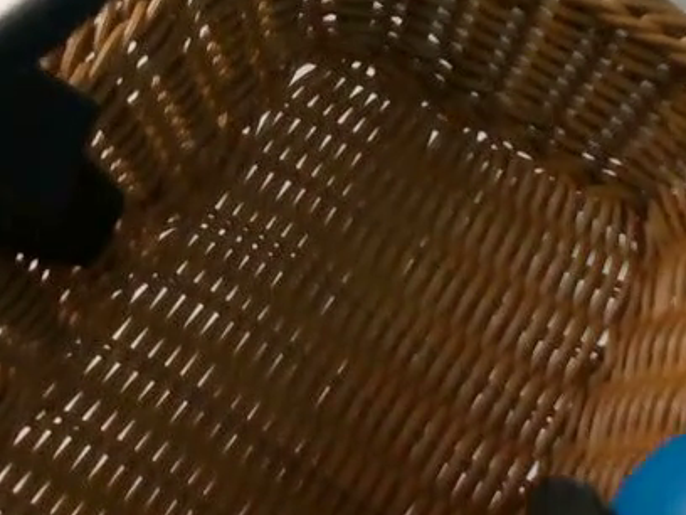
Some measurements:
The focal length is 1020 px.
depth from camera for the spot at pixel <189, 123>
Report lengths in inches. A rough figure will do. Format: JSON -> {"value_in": 12}
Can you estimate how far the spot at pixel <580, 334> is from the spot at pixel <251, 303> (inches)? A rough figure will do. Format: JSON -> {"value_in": 4}
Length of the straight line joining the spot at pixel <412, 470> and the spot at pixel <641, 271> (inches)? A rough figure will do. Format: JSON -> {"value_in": 4}
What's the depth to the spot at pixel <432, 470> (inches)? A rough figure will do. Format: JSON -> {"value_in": 11}
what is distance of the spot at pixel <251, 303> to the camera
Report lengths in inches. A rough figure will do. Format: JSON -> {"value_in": 12}
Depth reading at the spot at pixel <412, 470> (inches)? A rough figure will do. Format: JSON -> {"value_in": 11}
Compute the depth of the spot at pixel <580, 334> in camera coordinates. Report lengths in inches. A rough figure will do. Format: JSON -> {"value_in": 12}
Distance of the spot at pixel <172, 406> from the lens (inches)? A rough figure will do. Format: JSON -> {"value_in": 11}
